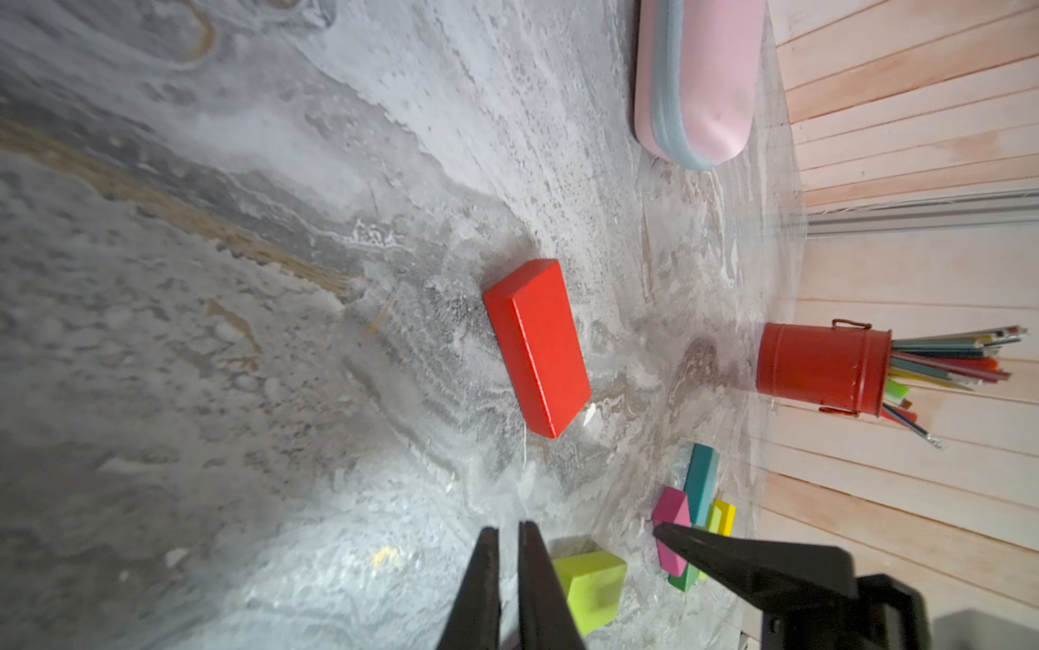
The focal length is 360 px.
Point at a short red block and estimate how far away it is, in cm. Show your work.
Position in the image: (528, 303)
Endpoints: (518, 269), (560, 435)
Apparent span = √((560 - 518)² + (435 - 269)²) = 171 px
True span ≈ 6.3 cm
Distance = focal length × true span / apparent span = 360 × 6.3 / 171 = 13.3 cm
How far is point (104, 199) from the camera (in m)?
0.064
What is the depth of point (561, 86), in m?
0.145
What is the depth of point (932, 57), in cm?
37.5
